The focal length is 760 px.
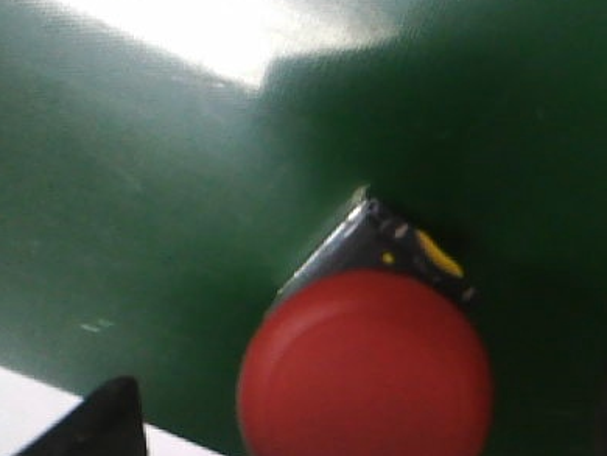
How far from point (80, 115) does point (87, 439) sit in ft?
0.336

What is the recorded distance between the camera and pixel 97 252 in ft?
0.609

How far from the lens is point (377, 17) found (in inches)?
6.77

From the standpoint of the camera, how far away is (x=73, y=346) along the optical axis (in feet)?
0.624

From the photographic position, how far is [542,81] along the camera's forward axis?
0.172m

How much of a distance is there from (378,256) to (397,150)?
34 millimetres

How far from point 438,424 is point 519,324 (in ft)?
0.248

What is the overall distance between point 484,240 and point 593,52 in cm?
5.0

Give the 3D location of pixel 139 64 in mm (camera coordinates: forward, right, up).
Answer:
(178, -37, 37)

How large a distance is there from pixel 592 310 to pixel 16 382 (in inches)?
7.54

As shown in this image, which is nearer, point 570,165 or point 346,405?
point 346,405

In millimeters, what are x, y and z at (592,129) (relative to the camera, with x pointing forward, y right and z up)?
(173, 67, 23)

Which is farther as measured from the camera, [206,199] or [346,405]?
[206,199]

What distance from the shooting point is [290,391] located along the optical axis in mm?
116

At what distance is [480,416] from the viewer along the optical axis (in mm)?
117

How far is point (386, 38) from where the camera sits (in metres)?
0.173

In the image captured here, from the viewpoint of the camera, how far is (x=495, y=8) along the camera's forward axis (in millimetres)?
170

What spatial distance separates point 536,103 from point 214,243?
82 mm

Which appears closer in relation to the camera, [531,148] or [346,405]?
[346,405]

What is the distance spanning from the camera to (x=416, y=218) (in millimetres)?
179

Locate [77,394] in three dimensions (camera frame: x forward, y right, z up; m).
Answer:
(0.192, -0.055, -0.040)
